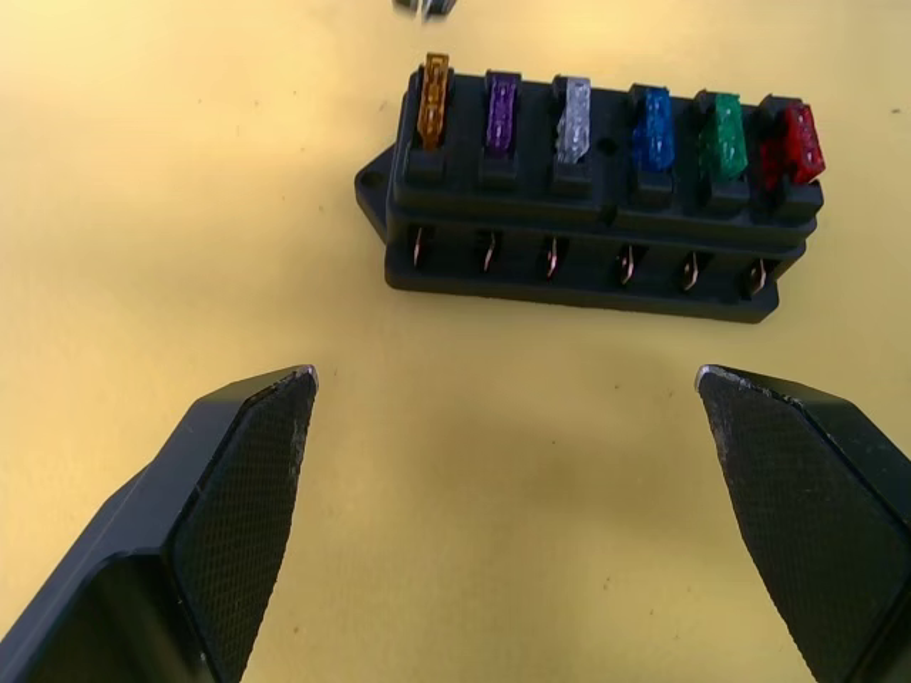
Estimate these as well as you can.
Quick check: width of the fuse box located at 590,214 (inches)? 1.9 in
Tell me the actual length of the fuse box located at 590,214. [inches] 3.9 in
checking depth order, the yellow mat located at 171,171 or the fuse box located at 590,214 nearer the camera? the fuse box
